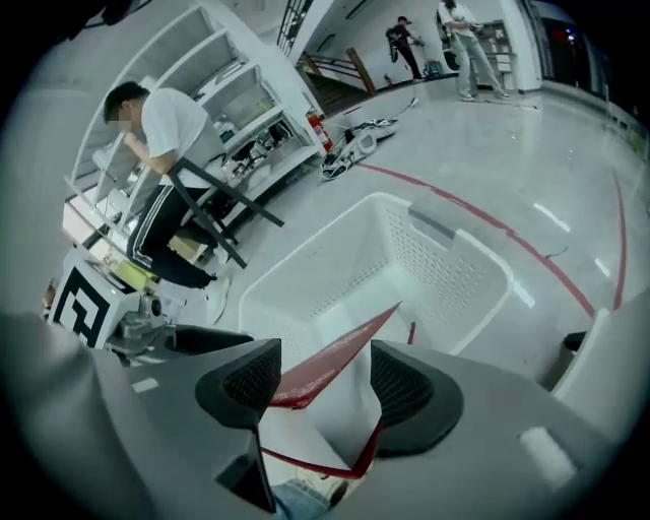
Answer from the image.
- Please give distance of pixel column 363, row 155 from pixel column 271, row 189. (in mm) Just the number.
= 1085
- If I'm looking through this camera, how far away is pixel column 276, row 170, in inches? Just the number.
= 49.9
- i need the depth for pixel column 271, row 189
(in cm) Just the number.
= 155.3
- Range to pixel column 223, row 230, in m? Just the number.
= 1.100
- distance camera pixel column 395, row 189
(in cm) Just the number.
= 56.6
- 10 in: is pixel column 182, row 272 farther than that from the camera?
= yes
